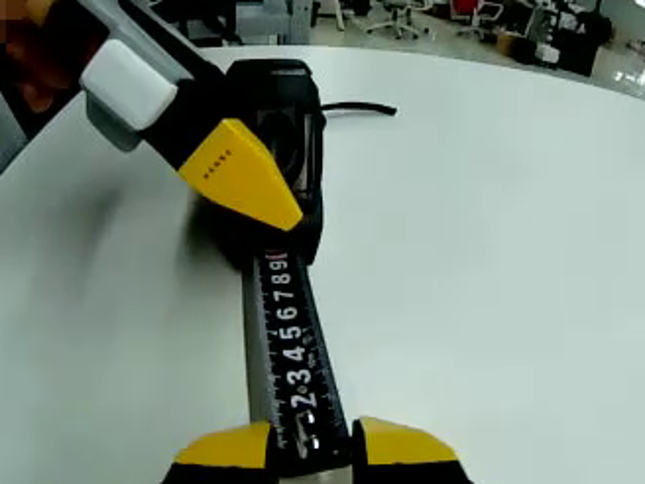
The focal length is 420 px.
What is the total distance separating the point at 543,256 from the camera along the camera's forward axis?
0.728 feet

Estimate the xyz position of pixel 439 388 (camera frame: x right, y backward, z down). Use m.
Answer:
(0.046, -0.154, 0.059)

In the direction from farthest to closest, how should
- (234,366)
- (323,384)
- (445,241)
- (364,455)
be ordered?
(445,241)
(234,366)
(323,384)
(364,455)

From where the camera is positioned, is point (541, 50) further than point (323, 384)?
Yes

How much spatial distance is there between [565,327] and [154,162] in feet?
0.893

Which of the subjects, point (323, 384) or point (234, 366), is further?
point (234, 366)

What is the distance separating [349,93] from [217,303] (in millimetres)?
289

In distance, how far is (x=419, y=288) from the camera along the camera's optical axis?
0.196 m

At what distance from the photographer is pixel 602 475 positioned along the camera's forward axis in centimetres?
11.9

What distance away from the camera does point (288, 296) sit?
16.5 cm

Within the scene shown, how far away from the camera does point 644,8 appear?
11.424 ft

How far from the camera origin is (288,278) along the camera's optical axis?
174mm

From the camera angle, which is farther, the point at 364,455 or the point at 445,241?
the point at 445,241

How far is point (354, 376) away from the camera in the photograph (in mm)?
156

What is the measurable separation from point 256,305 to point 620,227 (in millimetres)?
270

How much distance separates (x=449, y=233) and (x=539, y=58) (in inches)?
175.63

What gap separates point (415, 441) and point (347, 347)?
0.245 ft

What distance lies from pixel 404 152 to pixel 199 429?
0.243 meters

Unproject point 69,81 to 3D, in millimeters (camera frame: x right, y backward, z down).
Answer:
(-115, -154, -72)

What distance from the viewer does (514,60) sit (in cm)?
368.2

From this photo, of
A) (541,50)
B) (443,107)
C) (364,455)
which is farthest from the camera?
(541,50)

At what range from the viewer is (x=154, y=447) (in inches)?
4.90

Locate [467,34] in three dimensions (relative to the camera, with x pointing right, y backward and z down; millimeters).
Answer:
(1652, -4112, -2347)
